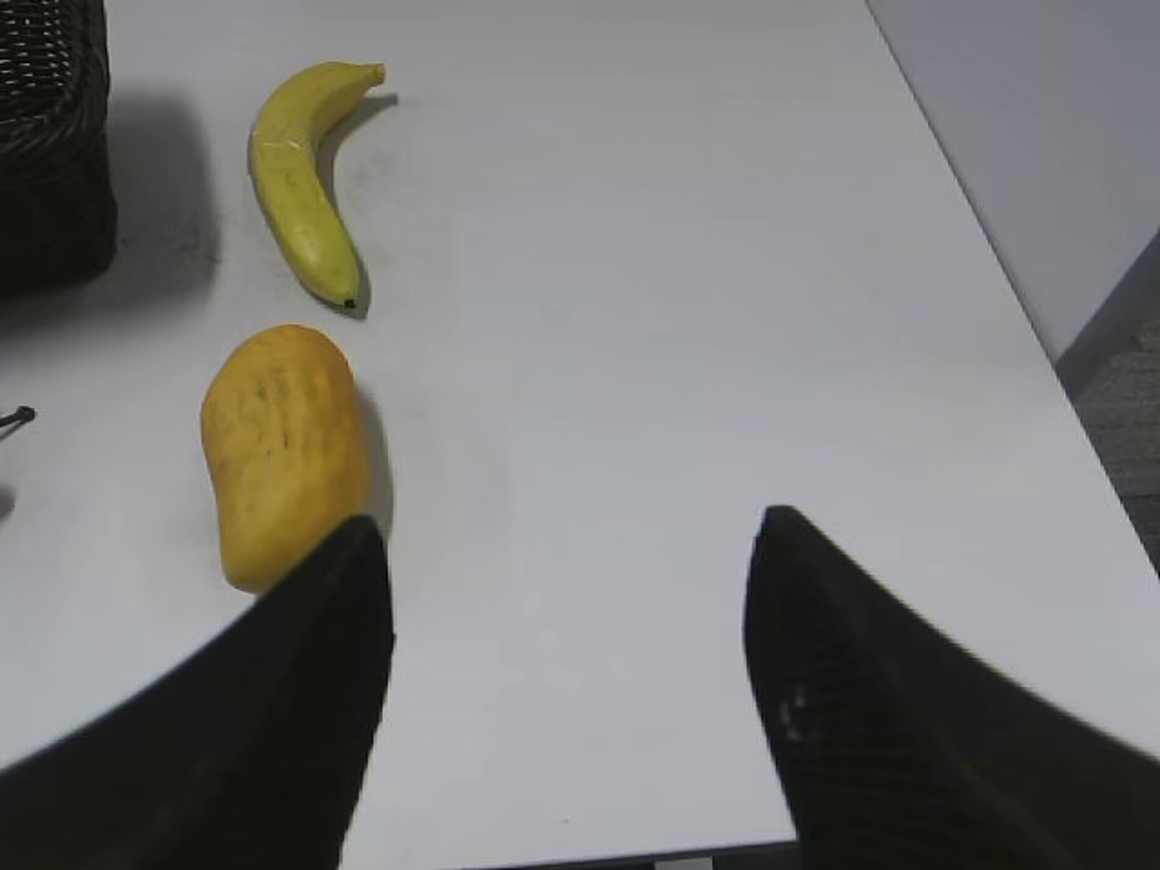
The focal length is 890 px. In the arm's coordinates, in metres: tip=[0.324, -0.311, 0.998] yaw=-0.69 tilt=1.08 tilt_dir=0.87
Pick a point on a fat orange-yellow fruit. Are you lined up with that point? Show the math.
Fat orange-yellow fruit: at (281, 455)
Where the gripper would land, going straight down: below the picture
Gap right in the picture ≈ -0.104 m
Gap up in the picture ≈ 0.134 m
Picture right, in the arm's axes = (cos(yaw), sin(yaw)) = (cos(-0.69), sin(-0.69)) = (0.771, -0.637)
Picture up, in the arm's axes = (-sin(yaw), cos(yaw)) = (0.637, 0.771)
Move = gap right × picture right + gap up × picture up = -0.104 × (0.771, -0.637) + 0.134 × (0.637, 0.771) = (0.005, 0.170) m
Target = tip + move = (0.324, -0.311) + (0.005, 0.170) = (0.329, -0.141) m
Length of the move = √(0.005² + 0.170²) = 0.170 m
Lined up (within 0.02 m)? 0.170 ≥ 0.02, so no
